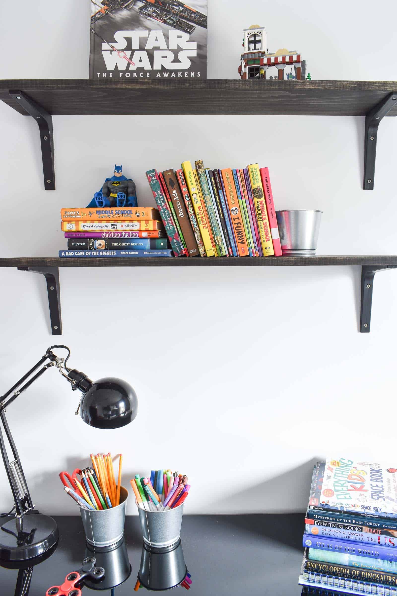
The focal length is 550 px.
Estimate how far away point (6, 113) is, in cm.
120.5
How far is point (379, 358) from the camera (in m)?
1.25
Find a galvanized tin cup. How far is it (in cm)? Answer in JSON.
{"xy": [105, 523], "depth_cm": 112.9}
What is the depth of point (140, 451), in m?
1.27
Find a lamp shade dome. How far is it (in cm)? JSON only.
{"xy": [109, 403], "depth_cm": 106.4}
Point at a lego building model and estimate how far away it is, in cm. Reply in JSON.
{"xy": [267, 60], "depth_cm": 106.4}
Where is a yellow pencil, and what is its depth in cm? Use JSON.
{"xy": [119, 478], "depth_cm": 120.2}
